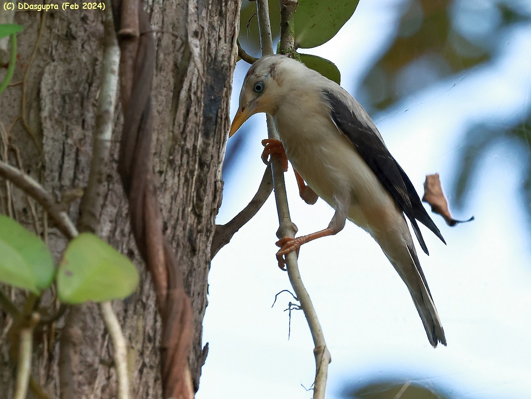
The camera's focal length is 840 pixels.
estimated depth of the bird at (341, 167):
450 millimeters
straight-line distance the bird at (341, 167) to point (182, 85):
161 millimeters
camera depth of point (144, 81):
254 millimeters
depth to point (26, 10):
298 millimeters
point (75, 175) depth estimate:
282 millimeters
